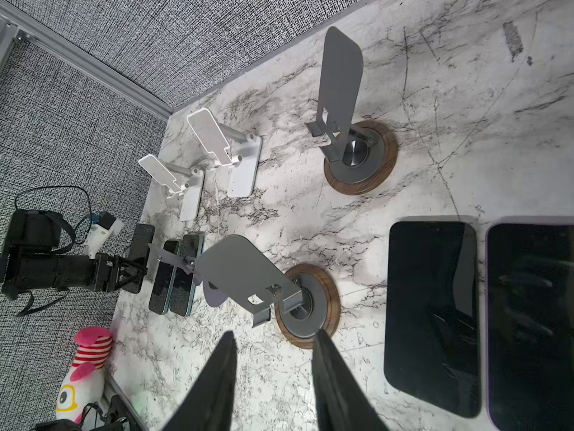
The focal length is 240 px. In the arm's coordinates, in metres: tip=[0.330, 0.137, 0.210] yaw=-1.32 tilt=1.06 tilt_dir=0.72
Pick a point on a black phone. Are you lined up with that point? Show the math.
Black phone: at (431, 319)
Going straight down, the gripper lands at: (400, 335)
Error right in the image: about 0.029 m
Error up in the image: about 0.013 m
Image right, in the arm's axes = (cos(yaw), sin(yaw)) = (cos(-1.32), sin(-1.32)) = (0.248, -0.969)
Image up, in the arm's axes = (-sin(yaw), cos(yaw)) = (0.969, 0.248)
Move = error right * image right + error up * image up = 0.029 * (0.248, -0.969) + 0.013 * (0.969, 0.248) = (0.020, -0.025) m
New position = tip + move = (0.330, 0.137) + (0.020, -0.025) = (0.350, 0.112) m
Length of the move = sqrt(0.020^2 + (-0.025)^2) = 0.032 m
Lined up (within 0.02 m)? 0.032 >= 0.02, so no
